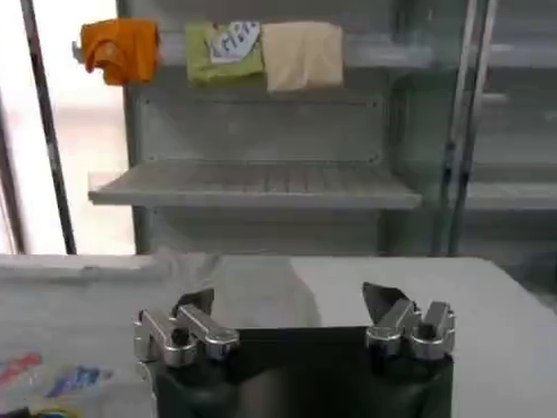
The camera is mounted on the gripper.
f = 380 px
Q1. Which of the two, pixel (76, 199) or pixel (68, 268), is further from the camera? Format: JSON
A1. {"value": "pixel (76, 199)"}

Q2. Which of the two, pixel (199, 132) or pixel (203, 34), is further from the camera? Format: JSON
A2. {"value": "pixel (199, 132)"}

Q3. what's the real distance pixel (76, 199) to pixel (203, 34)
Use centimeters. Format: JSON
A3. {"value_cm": 110}

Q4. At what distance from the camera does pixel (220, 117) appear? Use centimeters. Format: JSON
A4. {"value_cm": 132}

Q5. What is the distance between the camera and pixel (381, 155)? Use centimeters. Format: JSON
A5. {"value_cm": 134}

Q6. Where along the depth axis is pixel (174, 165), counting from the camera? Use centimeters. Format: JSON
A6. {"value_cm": 131}

